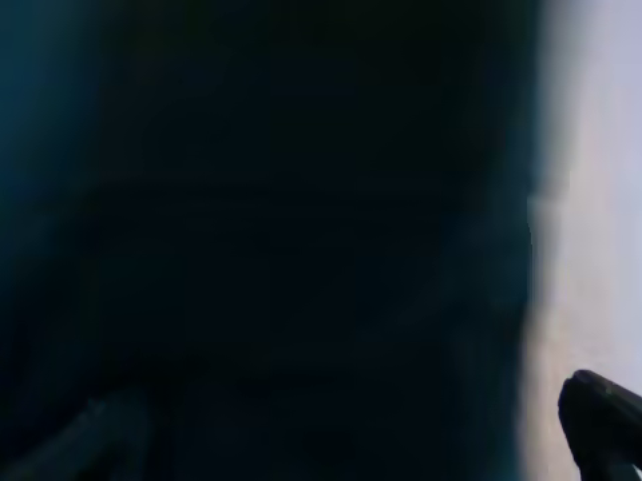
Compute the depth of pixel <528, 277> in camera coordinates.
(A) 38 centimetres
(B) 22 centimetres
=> (B)
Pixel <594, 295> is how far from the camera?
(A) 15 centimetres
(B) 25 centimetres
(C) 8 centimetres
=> (B)
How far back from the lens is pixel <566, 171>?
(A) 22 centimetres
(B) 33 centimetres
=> (A)
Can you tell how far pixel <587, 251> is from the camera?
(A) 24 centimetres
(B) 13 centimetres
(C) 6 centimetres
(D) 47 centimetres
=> (A)
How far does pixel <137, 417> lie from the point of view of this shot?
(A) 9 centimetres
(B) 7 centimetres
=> (A)
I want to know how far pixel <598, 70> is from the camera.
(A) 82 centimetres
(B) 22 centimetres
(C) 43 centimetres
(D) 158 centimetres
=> (B)
